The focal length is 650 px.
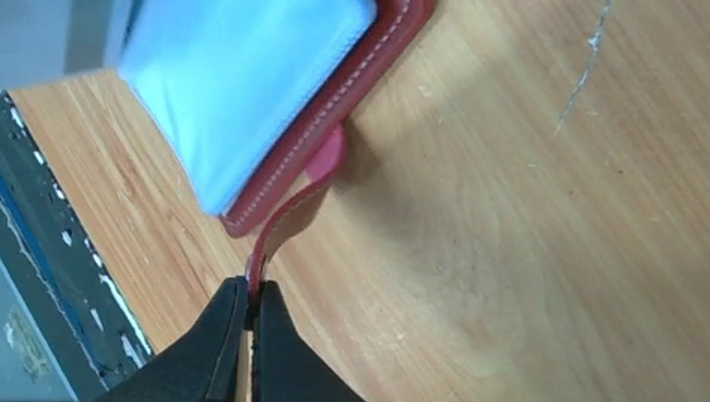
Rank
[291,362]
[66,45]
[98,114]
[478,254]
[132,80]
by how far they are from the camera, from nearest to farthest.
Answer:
[291,362] → [478,254] → [66,45] → [132,80] → [98,114]

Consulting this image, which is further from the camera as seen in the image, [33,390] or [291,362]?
[33,390]

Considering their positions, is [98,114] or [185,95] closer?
[185,95]

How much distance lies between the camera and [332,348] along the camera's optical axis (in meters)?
0.20

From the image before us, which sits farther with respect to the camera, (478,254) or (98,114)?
(98,114)

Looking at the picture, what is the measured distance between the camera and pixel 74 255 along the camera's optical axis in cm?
31.0

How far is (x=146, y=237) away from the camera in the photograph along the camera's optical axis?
0.831 ft

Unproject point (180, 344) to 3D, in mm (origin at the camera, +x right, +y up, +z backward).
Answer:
(-27, -23, -99)

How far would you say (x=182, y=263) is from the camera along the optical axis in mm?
243

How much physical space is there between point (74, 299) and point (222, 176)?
7.37 inches

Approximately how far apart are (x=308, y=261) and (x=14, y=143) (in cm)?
20.2

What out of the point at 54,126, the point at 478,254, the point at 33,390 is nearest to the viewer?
the point at 478,254

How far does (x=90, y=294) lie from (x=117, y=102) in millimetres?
123

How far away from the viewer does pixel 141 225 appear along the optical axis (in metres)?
0.25

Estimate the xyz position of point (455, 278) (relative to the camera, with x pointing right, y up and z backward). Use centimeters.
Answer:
(2.4, -1.9, -16.1)

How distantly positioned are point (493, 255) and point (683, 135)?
0.158ft

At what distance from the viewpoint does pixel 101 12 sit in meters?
0.18

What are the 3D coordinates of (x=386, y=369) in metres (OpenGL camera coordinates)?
(0.009, -0.049, -0.189)

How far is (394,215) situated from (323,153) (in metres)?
0.02

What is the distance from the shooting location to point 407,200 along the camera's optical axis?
16.2 cm

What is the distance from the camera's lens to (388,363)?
0.614 ft

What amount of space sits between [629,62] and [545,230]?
38mm

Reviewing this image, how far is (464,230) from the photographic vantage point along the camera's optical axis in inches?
6.08
